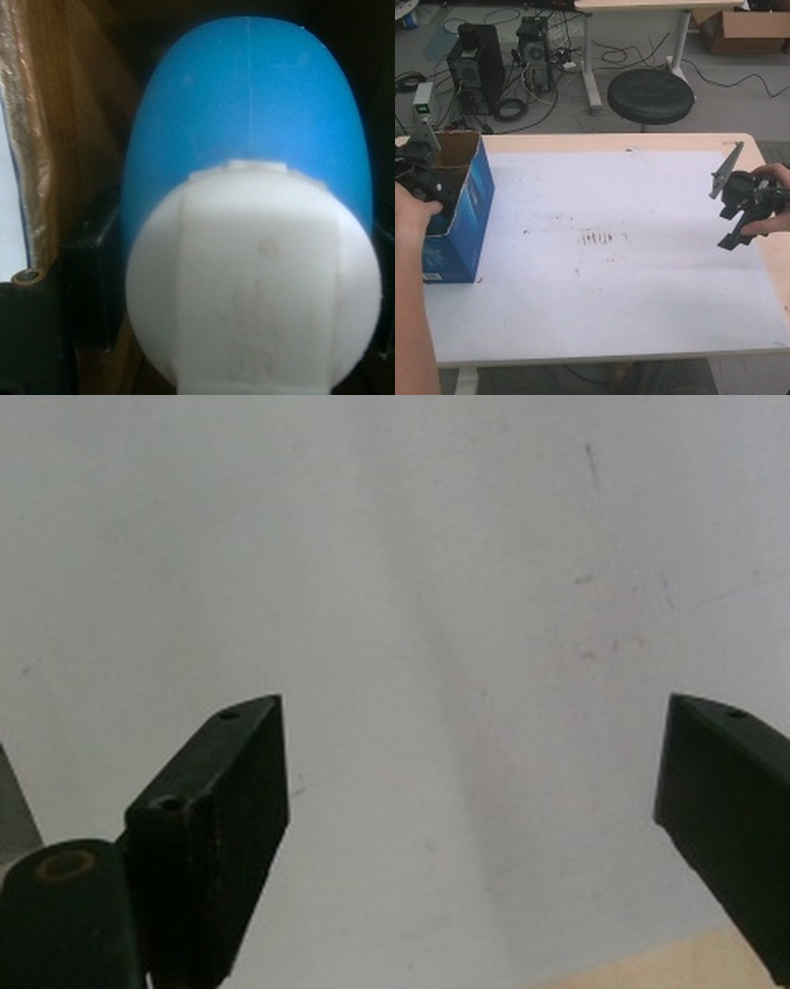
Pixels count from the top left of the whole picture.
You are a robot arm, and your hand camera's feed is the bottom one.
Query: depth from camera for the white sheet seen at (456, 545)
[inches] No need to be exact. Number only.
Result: 9
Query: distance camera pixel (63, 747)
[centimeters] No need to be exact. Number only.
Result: 23
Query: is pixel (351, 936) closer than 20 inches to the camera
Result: Yes.
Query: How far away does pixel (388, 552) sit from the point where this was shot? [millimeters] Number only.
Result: 217
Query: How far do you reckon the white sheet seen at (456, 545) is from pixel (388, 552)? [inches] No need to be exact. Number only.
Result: 1
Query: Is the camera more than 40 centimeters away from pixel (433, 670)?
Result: No.
